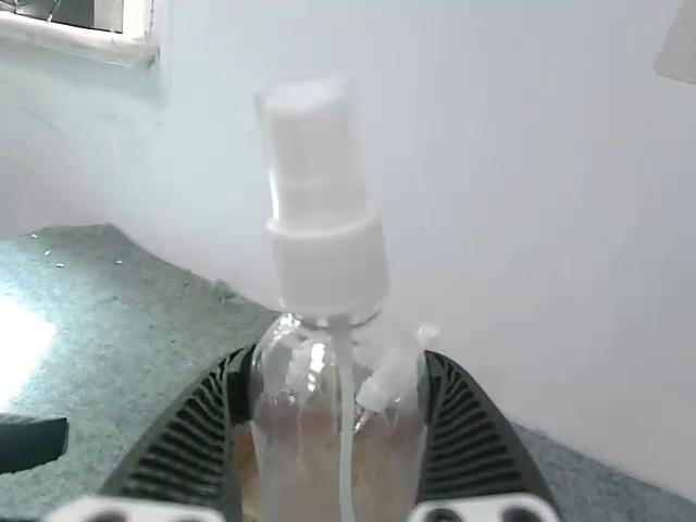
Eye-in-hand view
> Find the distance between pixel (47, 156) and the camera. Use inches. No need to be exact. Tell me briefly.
Close to 30 inches.
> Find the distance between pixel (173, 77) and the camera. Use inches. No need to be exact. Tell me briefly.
Close to 24 inches.
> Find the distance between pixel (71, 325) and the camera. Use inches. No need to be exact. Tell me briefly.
Close to 20 inches.
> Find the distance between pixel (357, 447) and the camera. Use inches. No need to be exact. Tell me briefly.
Close to 4 inches.
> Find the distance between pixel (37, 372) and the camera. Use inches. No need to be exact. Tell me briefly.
Close to 18 inches.
